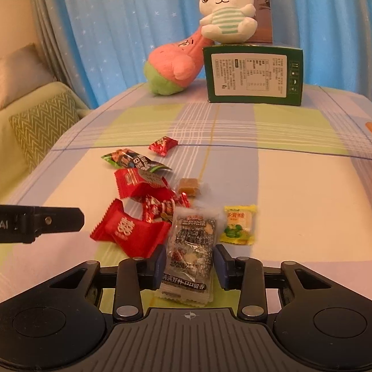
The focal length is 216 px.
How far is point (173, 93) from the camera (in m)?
0.504
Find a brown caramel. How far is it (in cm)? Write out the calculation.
Pixel: (188, 186)
Endpoints: (177, 188), (199, 188)
Span in pixels = 199 − 177 = 22 px
Physical span ≈ 2.4 cm
Distance from the camera = focal length × physical span / span in pixels = 216 × 2.4 / 22 = 23.6 cm
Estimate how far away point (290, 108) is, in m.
0.380
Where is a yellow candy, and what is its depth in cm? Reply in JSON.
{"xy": [238, 224], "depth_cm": 19.5}
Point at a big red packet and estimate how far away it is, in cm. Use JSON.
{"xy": [130, 229], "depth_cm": 18.6}
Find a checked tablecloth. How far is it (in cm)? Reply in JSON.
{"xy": [290, 177], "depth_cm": 24.1}
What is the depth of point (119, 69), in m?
0.970
